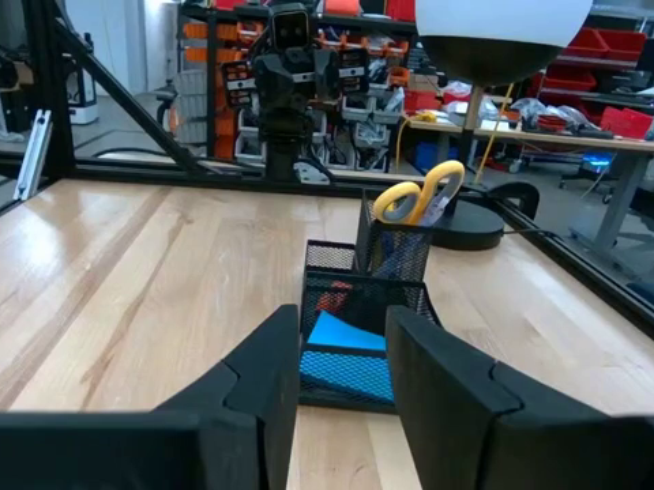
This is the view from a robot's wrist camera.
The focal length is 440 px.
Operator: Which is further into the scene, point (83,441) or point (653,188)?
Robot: point (653,188)
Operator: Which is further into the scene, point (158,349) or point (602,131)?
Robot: point (602,131)
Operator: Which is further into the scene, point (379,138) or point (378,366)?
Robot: point (379,138)
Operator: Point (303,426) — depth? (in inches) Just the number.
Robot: 11.4
